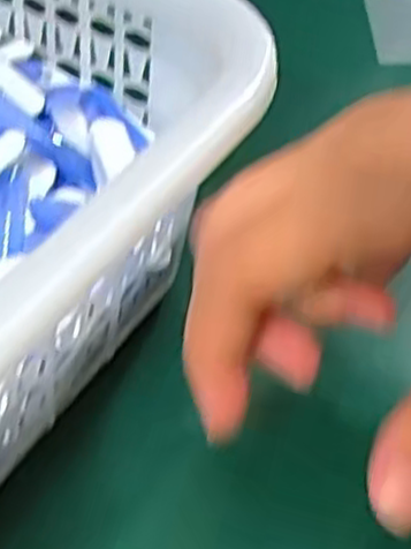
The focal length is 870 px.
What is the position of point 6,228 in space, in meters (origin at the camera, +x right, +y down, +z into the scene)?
(-0.053, -0.012, 0.240)

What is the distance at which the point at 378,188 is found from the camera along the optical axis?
0.546 ft

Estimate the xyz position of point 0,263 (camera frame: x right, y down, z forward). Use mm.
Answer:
(-53, -3, 234)

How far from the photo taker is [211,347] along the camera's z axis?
19.0 cm

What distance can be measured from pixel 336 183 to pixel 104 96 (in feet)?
0.39

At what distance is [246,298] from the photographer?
18.2 cm

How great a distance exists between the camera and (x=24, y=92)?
26.1cm

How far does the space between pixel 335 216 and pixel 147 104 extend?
107mm

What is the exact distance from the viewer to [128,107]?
0.27 meters

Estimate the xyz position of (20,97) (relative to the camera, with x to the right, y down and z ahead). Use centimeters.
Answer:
(-5.3, -5.2, 26.0)

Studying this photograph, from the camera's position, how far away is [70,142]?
0.26 meters

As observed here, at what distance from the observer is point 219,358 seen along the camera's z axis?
0.628 ft

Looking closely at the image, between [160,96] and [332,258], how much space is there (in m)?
0.10

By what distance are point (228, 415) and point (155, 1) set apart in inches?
4.75

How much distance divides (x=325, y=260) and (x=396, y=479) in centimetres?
5.1

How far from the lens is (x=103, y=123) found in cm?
26.0

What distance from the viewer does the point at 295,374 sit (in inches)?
8.20
